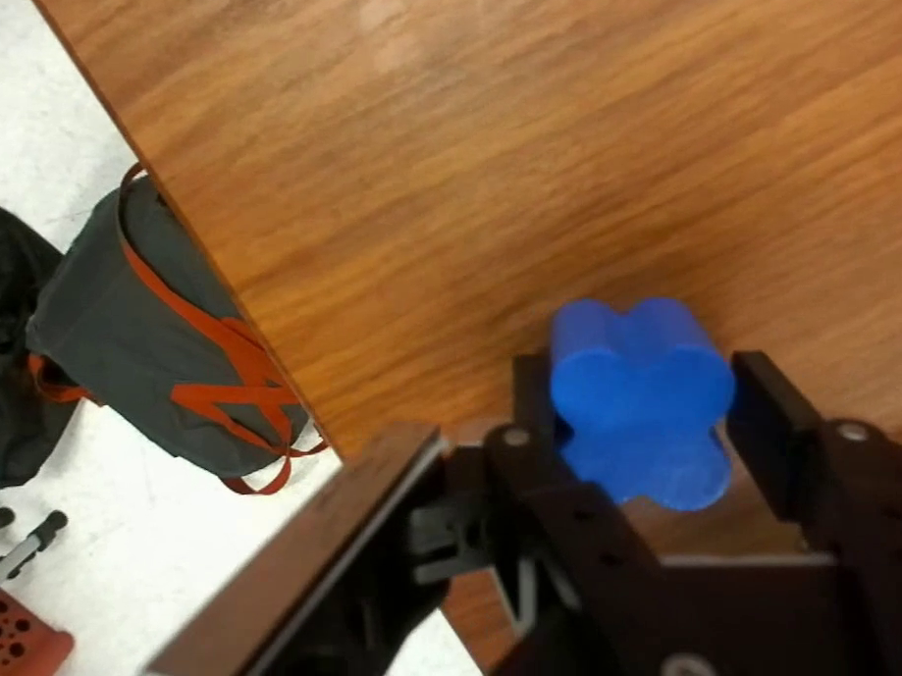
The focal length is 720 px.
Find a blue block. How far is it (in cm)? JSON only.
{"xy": [643, 386], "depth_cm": 14.6}
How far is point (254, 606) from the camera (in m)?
0.085
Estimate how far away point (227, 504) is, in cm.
103.2
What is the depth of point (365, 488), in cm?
10.9
